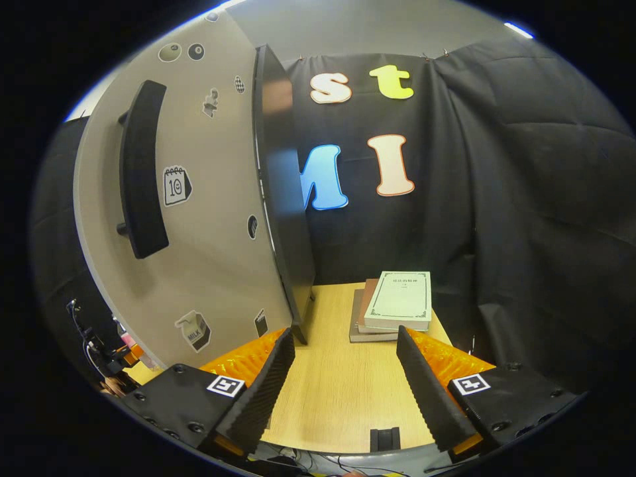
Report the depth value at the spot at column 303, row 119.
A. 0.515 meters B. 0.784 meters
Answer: B
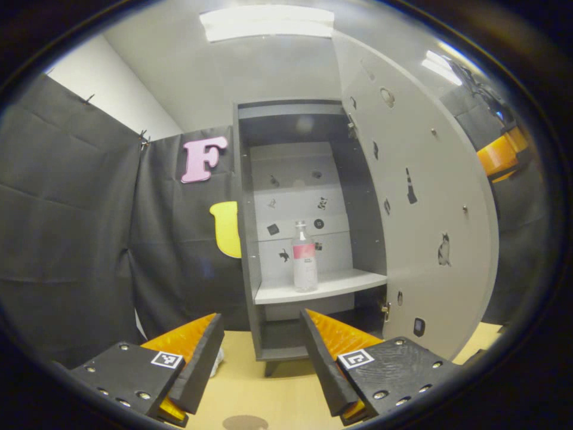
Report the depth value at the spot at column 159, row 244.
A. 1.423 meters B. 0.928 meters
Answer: B
